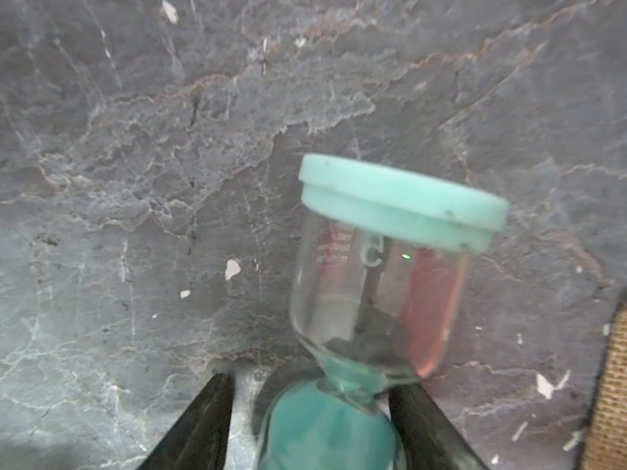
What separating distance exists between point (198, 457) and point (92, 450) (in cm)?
5.9

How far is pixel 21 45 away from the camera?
77 millimetres

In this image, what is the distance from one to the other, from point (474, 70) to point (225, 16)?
70mm

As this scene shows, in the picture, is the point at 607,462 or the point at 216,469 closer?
the point at 216,469

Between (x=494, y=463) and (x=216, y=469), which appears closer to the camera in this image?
(x=216, y=469)

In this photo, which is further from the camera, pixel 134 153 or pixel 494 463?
pixel 494 463

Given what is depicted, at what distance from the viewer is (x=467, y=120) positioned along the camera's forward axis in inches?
3.34

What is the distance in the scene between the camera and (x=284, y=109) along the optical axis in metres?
0.083

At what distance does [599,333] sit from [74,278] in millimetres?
164

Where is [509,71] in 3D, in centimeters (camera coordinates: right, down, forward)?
(5.5, -4.3, 8.3)

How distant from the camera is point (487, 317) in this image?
9.5cm

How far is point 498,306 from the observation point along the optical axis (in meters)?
0.094

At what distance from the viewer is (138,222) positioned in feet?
0.283

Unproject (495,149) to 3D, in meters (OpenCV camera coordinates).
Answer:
(0.053, -0.023, 0.086)

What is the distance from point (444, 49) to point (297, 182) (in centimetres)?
5.3

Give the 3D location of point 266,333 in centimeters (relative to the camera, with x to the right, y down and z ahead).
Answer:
(-1.5, 2.8, 9.3)

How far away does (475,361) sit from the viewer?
3.83 inches

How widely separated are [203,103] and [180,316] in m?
0.059

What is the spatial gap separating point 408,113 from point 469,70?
2.0 cm

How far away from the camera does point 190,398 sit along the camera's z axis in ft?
0.315

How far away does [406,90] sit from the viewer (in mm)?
83
